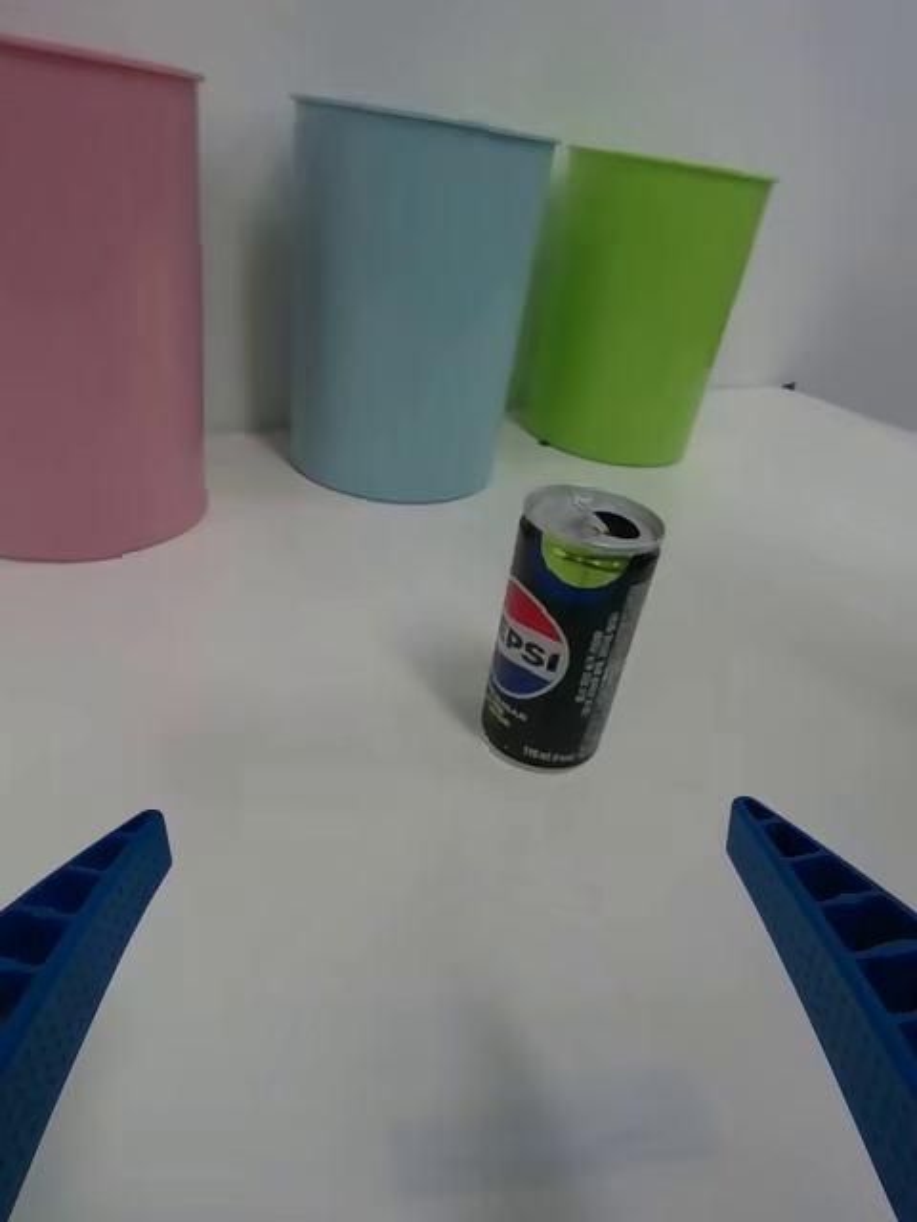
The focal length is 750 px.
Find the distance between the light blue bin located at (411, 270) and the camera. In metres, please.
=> 0.429
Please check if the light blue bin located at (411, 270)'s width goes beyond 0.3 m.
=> no
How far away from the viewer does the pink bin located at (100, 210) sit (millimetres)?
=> 318
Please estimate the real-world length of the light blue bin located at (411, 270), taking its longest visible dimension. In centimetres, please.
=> 21.9
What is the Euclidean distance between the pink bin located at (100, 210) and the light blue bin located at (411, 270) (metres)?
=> 0.170
